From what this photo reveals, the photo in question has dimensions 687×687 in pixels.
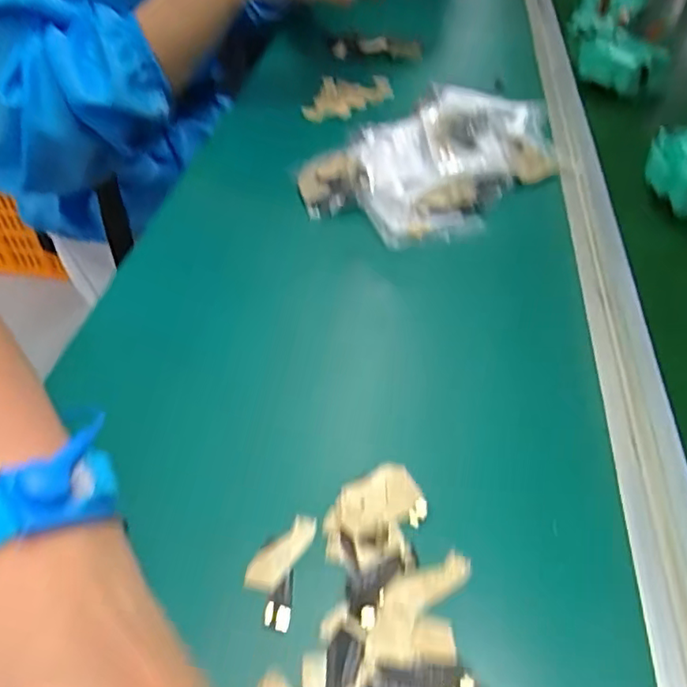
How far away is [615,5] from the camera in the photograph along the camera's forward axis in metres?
0.70

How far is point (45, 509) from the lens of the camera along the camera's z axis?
201 millimetres

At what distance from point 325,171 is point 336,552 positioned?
1.050 ft

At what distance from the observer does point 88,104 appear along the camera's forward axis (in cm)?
51.7

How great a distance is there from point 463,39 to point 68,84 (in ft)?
1.39

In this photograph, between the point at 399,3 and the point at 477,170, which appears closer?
the point at 477,170

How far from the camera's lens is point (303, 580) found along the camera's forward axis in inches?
10.14

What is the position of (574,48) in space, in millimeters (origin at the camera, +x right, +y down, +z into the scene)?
(258, -329, 661)

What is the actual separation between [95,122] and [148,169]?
0.18 meters

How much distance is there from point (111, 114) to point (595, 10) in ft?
1.85

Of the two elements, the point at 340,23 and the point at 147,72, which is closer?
the point at 147,72

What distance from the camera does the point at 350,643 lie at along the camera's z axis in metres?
0.24

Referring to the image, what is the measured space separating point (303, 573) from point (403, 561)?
0.04m

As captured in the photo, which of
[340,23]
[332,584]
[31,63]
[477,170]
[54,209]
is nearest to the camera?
[332,584]

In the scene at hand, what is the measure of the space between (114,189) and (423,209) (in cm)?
40.3

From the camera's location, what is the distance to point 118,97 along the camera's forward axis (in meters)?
0.53

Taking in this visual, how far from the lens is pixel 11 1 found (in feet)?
1.67

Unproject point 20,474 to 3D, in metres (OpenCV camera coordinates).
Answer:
(-0.109, 0.044, 0.204)

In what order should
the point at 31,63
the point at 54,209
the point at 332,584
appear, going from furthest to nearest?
the point at 54,209 → the point at 31,63 → the point at 332,584

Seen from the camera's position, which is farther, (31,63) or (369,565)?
(31,63)

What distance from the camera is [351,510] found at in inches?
10.90

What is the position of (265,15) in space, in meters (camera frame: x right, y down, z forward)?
(-0.103, -0.434, 0.795)

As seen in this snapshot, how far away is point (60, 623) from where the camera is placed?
0.17 meters
